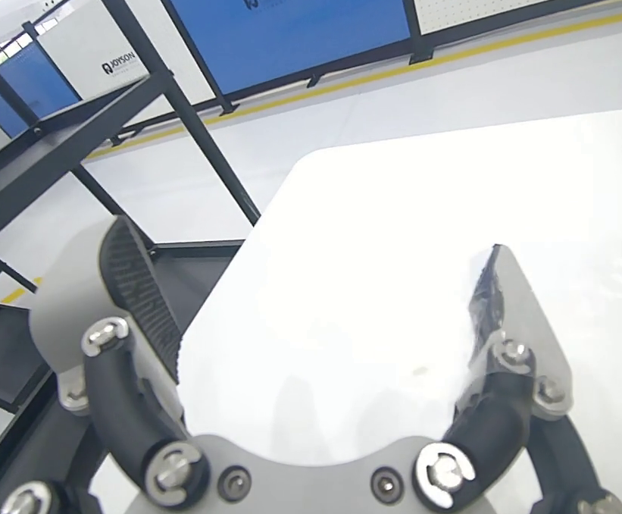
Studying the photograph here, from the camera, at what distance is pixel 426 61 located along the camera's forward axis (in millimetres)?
1970

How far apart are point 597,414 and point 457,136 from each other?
270 mm

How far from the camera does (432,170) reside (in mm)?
335

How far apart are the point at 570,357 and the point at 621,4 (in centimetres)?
243.4

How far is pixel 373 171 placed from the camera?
0.37 m

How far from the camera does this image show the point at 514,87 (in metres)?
1.47

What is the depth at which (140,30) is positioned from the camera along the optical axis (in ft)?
1.44

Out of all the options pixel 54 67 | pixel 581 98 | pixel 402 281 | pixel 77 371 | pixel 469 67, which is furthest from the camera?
pixel 54 67

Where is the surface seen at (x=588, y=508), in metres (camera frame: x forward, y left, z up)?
(0.065, -0.051, -0.047)

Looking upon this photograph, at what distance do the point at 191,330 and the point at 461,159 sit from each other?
0.942ft

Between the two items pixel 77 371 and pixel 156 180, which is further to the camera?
pixel 156 180

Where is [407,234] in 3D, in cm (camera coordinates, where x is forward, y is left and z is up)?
(29.3, -7.9, 1.8)

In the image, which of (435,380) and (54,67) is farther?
(54,67)

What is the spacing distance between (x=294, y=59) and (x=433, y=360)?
2.49 m

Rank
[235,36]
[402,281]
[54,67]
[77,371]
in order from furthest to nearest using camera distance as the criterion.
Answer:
[54,67] > [235,36] > [402,281] > [77,371]

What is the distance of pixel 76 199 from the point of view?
2607mm

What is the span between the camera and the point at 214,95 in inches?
104.69

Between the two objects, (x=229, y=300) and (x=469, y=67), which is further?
(x=469, y=67)

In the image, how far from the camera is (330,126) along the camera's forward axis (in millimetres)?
1871

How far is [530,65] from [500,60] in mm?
172

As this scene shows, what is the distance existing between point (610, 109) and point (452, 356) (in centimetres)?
146.8

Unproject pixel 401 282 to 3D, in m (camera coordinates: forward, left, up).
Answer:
(0.264, -0.066, -0.018)

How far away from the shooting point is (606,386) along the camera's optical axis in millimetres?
173
